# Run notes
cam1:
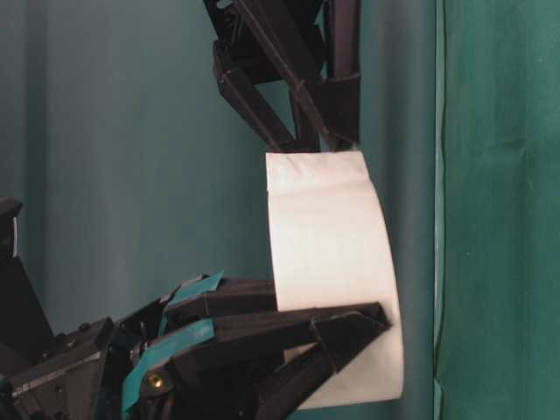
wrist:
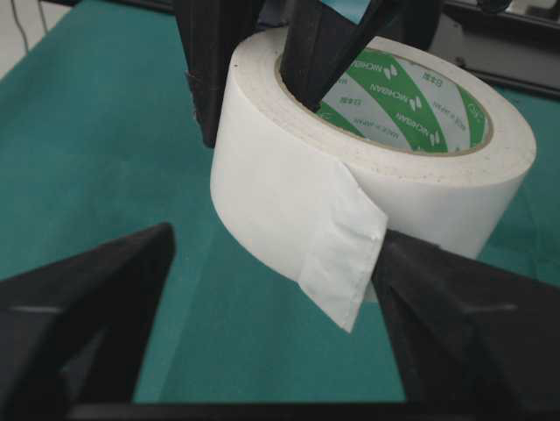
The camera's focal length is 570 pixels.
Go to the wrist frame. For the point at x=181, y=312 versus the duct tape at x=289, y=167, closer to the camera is the duct tape at x=289, y=167.
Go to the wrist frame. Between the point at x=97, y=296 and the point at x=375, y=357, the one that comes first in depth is the point at x=97, y=296.
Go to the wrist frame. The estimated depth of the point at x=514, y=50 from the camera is 574 millimeters.
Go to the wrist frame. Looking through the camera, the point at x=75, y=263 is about 112 millimeters away.
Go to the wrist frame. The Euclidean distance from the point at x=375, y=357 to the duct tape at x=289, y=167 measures 210 millimeters.
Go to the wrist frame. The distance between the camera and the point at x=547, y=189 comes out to 434 millimeters.
